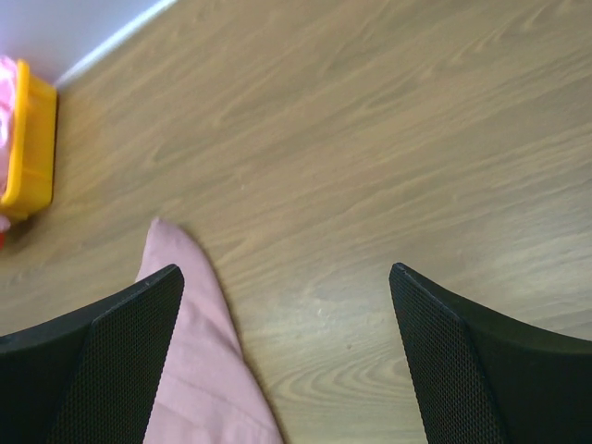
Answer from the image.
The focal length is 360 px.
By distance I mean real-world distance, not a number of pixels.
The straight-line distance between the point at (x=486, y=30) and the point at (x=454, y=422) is 0.293 metres.
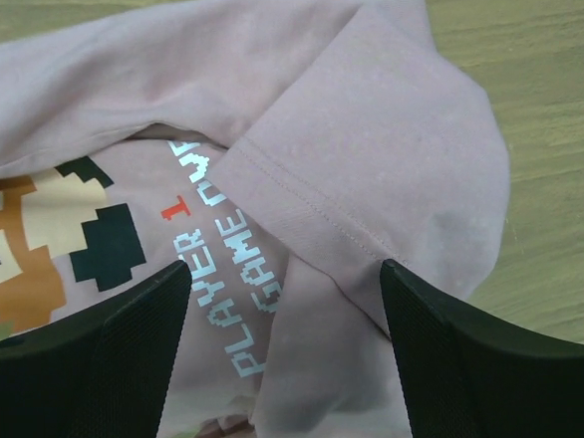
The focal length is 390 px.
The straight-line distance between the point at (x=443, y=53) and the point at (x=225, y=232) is 0.150 metres.
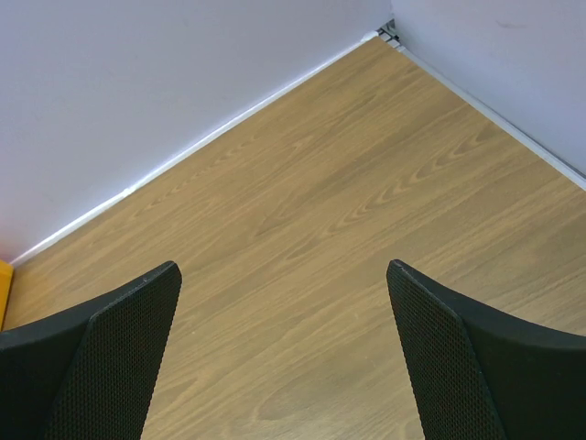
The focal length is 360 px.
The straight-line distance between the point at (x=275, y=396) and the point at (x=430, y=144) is 0.326 metres.
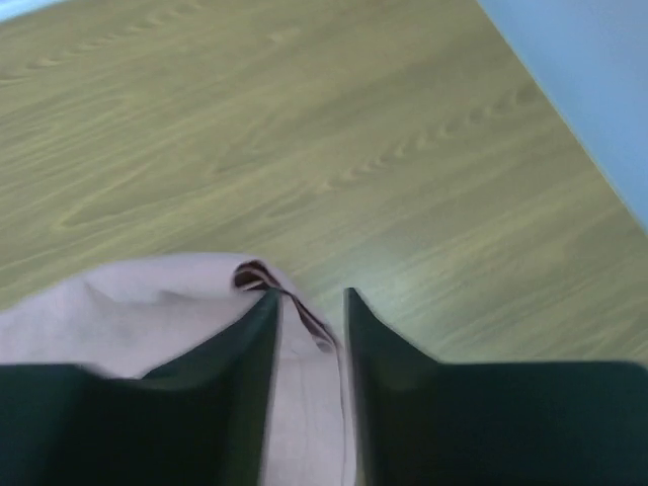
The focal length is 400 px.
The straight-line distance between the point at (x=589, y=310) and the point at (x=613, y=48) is 0.226 metres.
